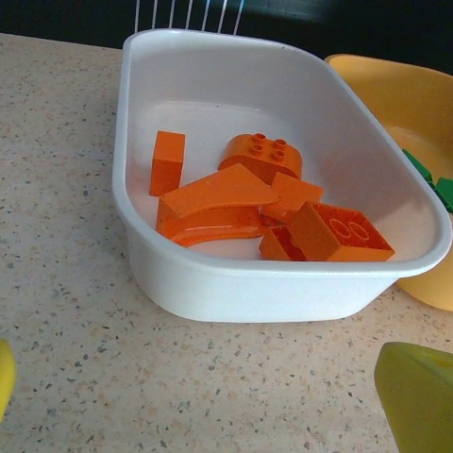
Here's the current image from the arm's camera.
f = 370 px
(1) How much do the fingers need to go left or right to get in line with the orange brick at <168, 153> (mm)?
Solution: 17 mm to the left
